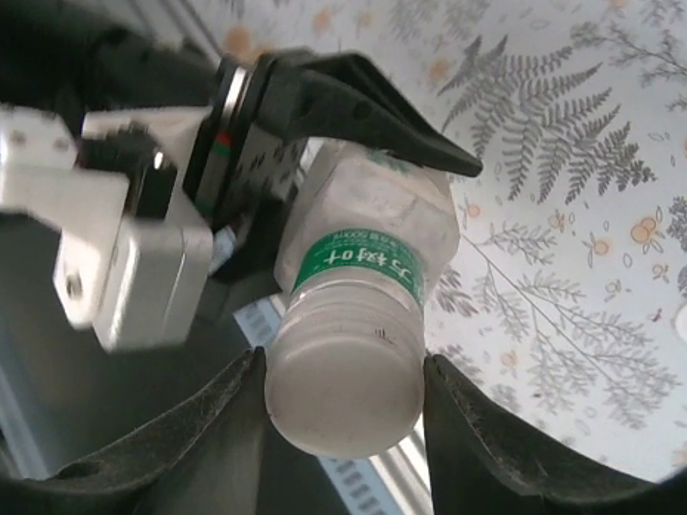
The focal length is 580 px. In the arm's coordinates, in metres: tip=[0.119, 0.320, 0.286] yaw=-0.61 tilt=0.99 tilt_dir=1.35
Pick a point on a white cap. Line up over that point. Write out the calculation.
White cap: at (342, 396)
Where the gripper would land: (344, 361)
Gap right in the picture ~ 0.005 m
Gap up in the picture ~ -0.007 m
Picture right, in the arm's axes = (cos(yaw), sin(yaw)) = (cos(-0.61), sin(-0.61)) = (0.820, -0.573)
Picture up, in the arm's axes = (-sin(yaw), cos(yaw)) = (0.573, 0.820)
Move = gap right * picture right + gap up * picture up = 0.005 * (0.820, -0.573) + (-0.007) * (0.573, 0.820) = (0.000, -0.009) m
New position = tip + move = (0.119, 0.320) + (0.000, -0.009) = (0.119, 0.311) m
Distance to move = sqrt(0.000**2 + (-0.009)**2) = 0.009 m
Already lined up (within 0.02 m)? 0.009 < 0.02, so yes
